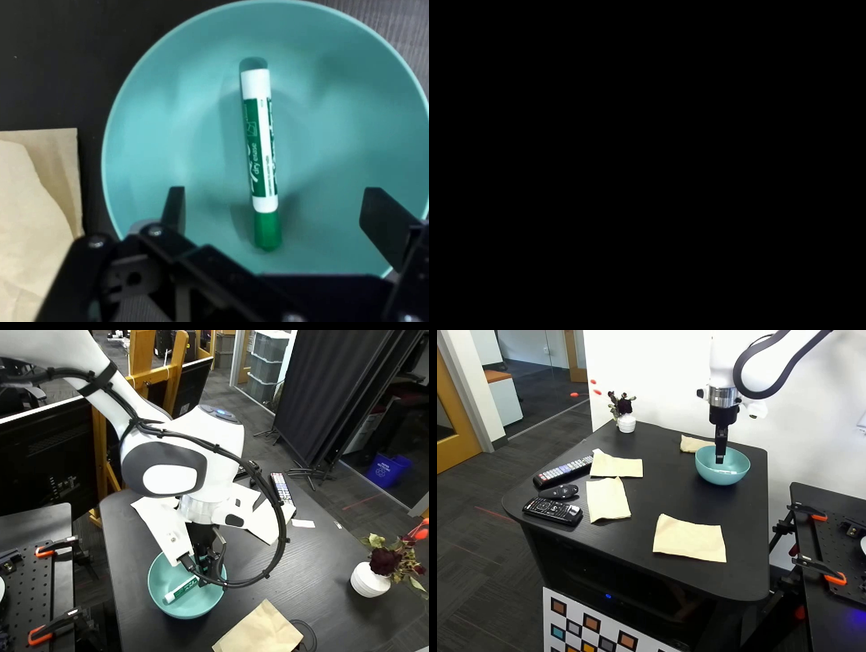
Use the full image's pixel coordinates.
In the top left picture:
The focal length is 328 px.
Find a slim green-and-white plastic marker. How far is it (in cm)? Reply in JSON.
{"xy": [260, 143], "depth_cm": 21.2}
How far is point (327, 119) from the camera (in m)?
0.219
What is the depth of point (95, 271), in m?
0.093
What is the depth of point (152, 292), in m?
0.115
